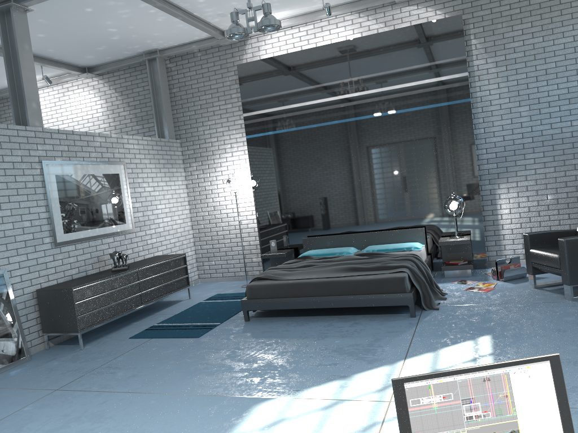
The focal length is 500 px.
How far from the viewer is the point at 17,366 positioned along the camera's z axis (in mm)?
5049

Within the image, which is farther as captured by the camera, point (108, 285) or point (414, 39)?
point (414, 39)

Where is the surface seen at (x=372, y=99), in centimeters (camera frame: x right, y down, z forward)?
(121, -170, 728)

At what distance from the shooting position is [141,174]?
7507 mm

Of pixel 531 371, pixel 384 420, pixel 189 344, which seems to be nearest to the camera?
pixel 531 371

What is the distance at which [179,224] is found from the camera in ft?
27.3

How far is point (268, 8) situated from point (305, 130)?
265 cm

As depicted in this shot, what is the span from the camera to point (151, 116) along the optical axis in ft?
28.7

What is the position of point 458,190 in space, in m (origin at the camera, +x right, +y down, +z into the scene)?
(2.37, -0.36, 6.99)

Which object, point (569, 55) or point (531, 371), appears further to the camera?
point (569, 55)

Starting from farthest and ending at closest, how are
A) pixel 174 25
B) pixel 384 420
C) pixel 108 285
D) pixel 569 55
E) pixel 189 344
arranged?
pixel 174 25, pixel 569 55, pixel 108 285, pixel 189 344, pixel 384 420

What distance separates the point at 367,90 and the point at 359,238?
2163mm

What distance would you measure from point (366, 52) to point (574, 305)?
436cm

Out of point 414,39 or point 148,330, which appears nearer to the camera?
point 148,330

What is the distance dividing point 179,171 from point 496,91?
5.06 meters

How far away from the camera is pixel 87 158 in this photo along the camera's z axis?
6479mm

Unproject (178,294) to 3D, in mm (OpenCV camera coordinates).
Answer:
(-1749, 1233, 7895)

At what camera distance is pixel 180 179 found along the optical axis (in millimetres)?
8508

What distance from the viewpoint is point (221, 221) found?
8478 millimetres

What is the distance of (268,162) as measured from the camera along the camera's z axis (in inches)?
312

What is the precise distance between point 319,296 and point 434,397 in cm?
428

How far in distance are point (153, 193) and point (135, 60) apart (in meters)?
2.48

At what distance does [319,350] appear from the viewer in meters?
4.38
